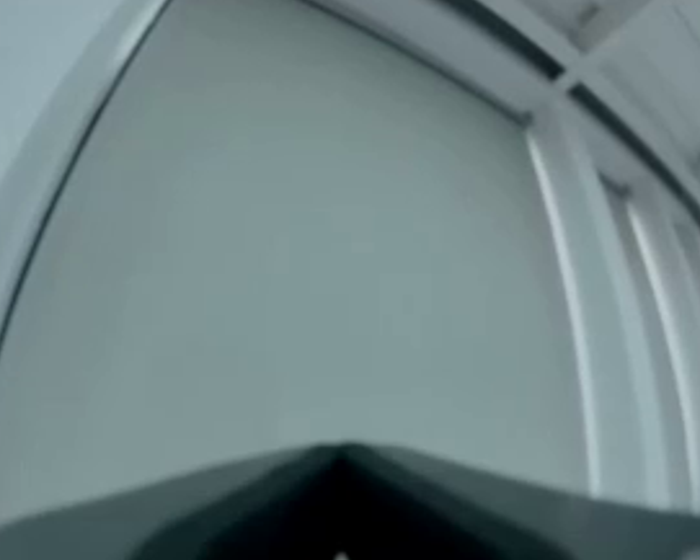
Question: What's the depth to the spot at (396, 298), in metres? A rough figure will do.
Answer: 0.88

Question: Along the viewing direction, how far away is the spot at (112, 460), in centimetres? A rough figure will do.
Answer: 49

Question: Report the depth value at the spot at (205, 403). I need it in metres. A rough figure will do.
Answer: 0.59

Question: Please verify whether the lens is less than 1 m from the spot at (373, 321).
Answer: yes

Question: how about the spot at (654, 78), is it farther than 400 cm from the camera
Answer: no

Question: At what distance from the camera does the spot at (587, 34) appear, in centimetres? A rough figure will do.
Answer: 150

